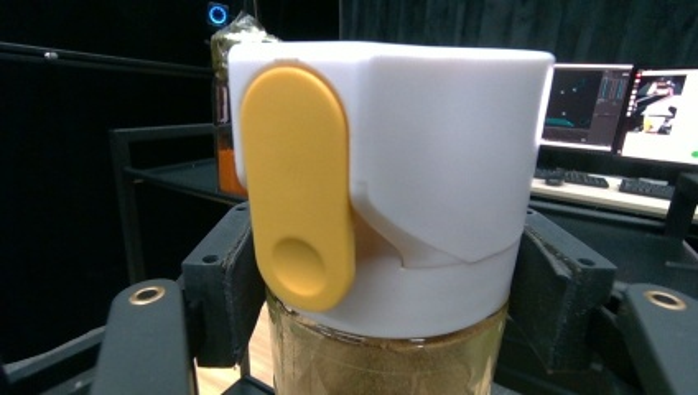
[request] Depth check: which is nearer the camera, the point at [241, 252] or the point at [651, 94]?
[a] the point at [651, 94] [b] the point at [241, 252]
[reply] [b]
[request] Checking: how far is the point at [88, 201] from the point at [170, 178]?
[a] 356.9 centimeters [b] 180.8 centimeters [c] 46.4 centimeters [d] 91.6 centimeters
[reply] [d]
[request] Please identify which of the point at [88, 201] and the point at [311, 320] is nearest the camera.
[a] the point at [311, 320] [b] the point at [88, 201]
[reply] [a]
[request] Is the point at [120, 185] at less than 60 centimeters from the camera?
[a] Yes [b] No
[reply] [a]
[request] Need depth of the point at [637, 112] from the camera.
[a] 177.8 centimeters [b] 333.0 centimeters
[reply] [a]
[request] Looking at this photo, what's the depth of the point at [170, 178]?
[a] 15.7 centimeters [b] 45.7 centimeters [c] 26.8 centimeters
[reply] [c]
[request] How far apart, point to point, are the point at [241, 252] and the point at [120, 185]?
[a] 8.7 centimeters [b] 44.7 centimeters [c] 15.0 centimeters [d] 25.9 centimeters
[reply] [d]
